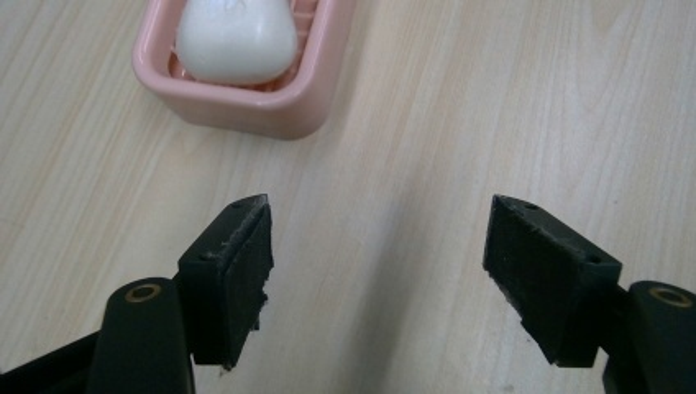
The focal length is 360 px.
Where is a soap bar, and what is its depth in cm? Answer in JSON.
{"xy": [238, 33], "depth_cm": 13.7}
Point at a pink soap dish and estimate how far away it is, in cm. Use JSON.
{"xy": [279, 109], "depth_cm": 14.7}
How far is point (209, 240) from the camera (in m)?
0.076
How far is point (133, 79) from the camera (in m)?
0.190
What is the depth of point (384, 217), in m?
0.164
